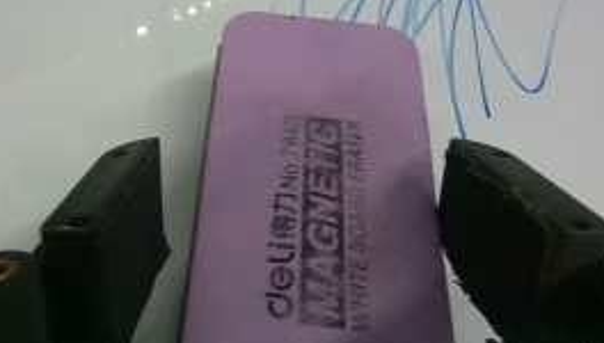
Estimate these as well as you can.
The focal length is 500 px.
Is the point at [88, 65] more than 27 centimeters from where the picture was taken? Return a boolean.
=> false
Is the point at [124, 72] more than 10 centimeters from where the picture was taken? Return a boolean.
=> true
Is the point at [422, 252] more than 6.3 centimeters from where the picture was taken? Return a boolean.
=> true
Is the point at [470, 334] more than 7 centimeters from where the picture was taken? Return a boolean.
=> true
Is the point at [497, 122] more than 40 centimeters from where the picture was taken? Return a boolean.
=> false
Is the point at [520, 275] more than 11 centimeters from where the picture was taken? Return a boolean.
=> false
